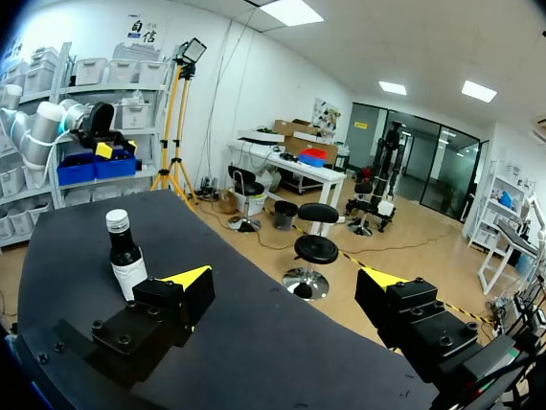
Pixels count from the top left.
Depth estimate for the bottle @ (126, 258), please.
[A] 1.8 feet
[B] 0.8 feet
[B] 0.8 feet
At what distance from the camera does the surface at (432, 159) appear?
[A] 11.3 feet
[B] 17.6 feet
[C] 4.6 feet
[D] 7.2 feet
[A] 11.3 feet
I'm trying to figure out if the surface at (350, 228) or the surface at (364, 331) is closer to the camera. Which?
[A] the surface at (350, 228)
[B] the surface at (364, 331)
[B] the surface at (364, 331)
What's the camera depth reading for the surface at (254, 310)?
[A] 2.5 feet
[B] 1.2 feet
[C] 5.1 feet
[D] 0.6 feet
[B] 1.2 feet
Depth of the surface at (196, 187) from the viewer?
[A] 8.5 feet
[B] 13.0 feet
[A] 8.5 feet
